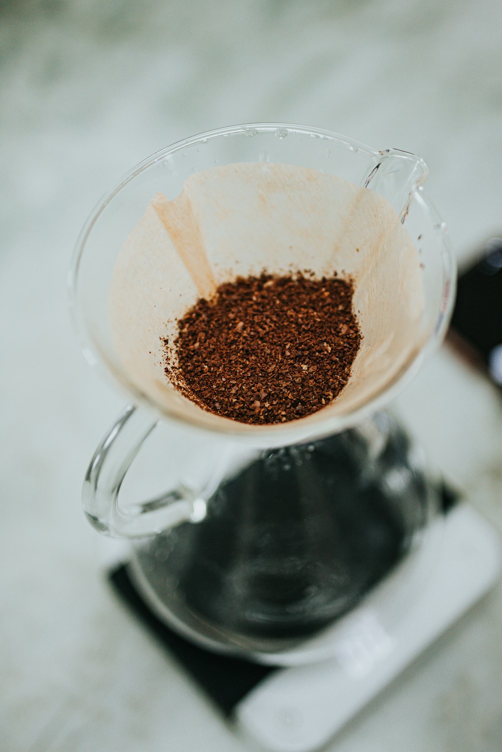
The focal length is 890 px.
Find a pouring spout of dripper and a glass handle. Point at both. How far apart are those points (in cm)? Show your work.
Pouring spout of dripper: pixel (396, 178), depth ≈ 28.4 cm
Glass handle: pixel (114, 478), depth ≈ 30.5 cm
Gap in the image plane ≈ 13.6 cm
Depth gap = 30.5 − 28.4 = 2.1 cm
Total distance = √(gap in the image plane² + depth gap²) = √(13.6² + 2.1²) = 13.8 cm
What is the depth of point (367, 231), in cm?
29.0
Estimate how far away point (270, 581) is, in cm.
39.2
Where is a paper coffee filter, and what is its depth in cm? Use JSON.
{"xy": [274, 244], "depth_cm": 30.4}
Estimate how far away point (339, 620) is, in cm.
41.0
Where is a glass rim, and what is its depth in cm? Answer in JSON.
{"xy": [286, 426], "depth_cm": 25.9}
